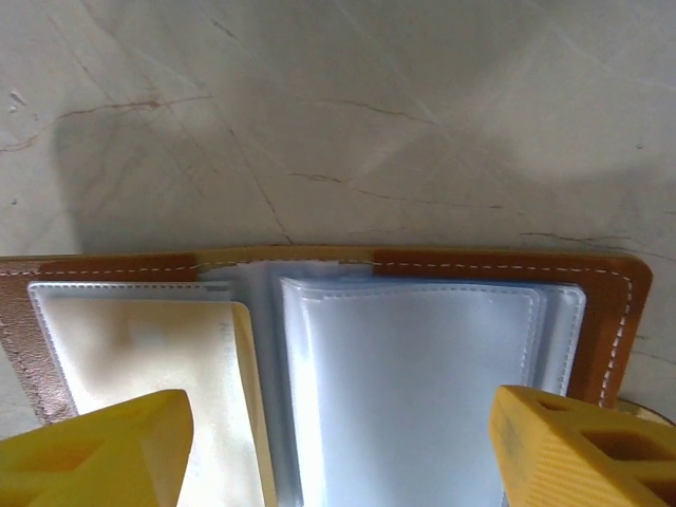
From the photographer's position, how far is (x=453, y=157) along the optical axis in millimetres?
88

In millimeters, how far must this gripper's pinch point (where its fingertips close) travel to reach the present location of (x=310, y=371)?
17

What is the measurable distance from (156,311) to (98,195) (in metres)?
0.03

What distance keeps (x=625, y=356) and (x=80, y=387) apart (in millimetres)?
143

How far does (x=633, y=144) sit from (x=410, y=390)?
0.241 feet

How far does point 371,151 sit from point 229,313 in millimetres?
51

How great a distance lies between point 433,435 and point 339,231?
0.200 feet

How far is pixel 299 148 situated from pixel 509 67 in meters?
0.04

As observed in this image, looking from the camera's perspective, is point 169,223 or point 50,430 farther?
point 169,223

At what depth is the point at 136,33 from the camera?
0.09m

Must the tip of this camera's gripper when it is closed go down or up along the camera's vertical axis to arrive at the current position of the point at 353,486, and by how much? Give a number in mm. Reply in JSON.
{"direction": "down", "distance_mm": 32}

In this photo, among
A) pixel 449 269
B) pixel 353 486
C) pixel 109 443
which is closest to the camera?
pixel 109 443

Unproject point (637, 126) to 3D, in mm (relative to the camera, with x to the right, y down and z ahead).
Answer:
(59, -25, 80)

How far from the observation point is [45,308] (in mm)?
108

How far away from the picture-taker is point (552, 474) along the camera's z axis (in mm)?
69

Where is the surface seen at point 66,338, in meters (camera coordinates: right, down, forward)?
(-0.072, 0.022, 0.111)

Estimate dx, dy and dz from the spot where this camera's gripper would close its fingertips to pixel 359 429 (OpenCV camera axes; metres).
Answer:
(0.006, 0.012, 0.019)

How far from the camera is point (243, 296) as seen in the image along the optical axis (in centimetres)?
10.0

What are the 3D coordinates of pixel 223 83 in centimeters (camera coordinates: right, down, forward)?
(-2.4, -3.7, 8.9)

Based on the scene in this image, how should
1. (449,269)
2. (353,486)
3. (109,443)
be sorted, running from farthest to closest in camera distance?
(353,486)
(449,269)
(109,443)

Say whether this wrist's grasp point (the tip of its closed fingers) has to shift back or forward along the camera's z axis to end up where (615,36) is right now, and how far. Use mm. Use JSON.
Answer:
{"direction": "back", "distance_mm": 18}

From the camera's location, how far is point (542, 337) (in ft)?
0.32

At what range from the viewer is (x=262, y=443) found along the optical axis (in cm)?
11.6

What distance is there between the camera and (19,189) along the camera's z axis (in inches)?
4.24

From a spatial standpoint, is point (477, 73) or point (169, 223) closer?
point (477, 73)

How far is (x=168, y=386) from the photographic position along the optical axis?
0.368ft
